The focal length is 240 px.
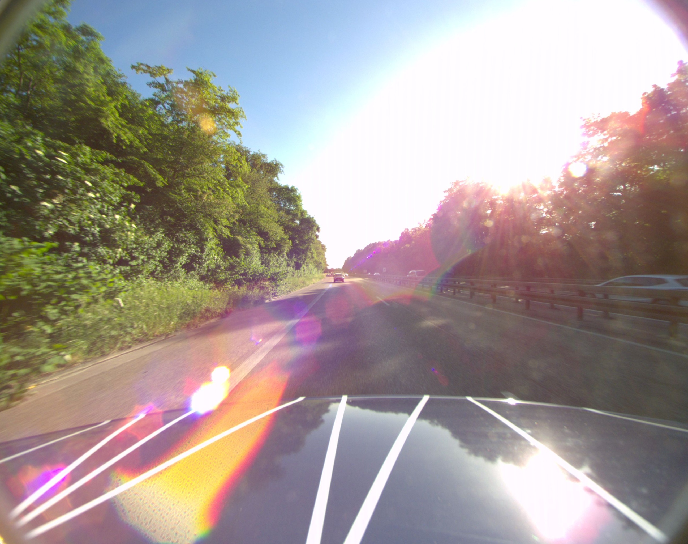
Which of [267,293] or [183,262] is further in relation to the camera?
[267,293]

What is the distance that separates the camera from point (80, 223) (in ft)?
23.4

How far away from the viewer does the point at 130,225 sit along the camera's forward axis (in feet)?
28.5

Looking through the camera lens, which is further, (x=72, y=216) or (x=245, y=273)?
(x=245, y=273)

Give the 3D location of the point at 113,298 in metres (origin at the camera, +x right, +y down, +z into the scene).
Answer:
(-5.37, 0.55, 5.59)

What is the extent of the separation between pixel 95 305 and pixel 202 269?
9.08m

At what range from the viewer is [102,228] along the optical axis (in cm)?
745

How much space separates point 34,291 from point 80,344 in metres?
1.18

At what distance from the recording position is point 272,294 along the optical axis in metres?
15.9

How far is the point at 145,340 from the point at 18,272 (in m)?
2.46

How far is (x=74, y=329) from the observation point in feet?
15.8

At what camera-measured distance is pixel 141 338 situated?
19.0 feet

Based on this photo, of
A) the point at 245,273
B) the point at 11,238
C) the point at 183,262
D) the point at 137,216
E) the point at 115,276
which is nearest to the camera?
the point at 11,238

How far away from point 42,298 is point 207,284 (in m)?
10.6

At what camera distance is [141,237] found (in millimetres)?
9661

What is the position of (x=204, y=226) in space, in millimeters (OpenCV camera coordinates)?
(-8433, -2868, 14486)

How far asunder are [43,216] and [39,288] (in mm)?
3910

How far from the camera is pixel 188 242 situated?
12635 mm

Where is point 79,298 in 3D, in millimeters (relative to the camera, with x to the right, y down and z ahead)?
(-5089, 457, 4620)

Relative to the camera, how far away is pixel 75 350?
14.3ft

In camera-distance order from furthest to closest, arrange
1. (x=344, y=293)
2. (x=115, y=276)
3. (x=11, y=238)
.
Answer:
(x=344, y=293) → (x=115, y=276) → (x=11, y=238)

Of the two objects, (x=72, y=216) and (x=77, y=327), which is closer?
(x=77, y=327)

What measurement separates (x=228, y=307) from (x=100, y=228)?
4603 millimetres
